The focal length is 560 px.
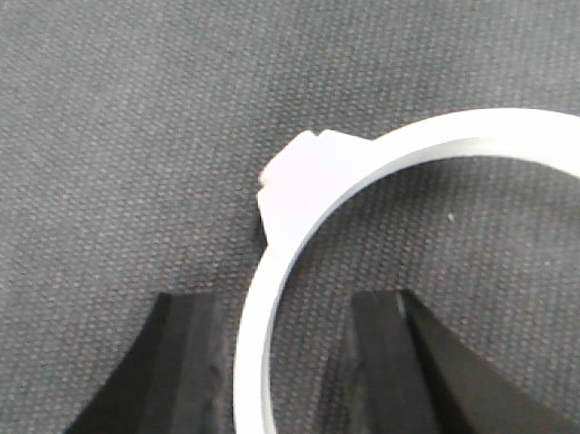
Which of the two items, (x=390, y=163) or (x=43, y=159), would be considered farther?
(x=43, y=159)

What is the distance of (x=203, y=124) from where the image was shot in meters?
0.145

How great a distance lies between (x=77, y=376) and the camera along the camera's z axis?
0.138m

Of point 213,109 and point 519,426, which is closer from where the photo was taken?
point 519,426

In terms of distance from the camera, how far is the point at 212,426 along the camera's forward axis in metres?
0.083

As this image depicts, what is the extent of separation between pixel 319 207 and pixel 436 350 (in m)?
0.042

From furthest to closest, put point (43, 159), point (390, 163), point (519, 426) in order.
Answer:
1. point (43, 159)
2. point (390, 163)
3. point (519, 426)

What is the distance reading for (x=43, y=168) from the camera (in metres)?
0.145

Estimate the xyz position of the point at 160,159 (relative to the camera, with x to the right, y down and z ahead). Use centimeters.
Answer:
(-3.4, -1.5, 14.4)

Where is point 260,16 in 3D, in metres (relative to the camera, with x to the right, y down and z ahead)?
(-0.008, -0.055, 0.148)

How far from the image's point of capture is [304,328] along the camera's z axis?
138mm

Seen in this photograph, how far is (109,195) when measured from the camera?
0.471ft

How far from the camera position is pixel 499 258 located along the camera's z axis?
0.139 meters

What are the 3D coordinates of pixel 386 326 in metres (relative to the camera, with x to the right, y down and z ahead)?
(0.017, 0.019, 0.101)

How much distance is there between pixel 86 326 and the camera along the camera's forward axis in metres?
0.139

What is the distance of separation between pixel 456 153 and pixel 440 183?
0.043ft

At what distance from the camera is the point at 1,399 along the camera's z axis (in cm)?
13.8

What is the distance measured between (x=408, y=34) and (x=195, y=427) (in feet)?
0.373

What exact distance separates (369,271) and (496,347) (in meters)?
0.034

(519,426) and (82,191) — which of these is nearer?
(519,426)

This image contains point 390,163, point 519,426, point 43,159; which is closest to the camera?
point 519,426

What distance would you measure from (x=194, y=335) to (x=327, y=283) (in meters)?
0.053

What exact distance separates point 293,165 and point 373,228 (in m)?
0.027
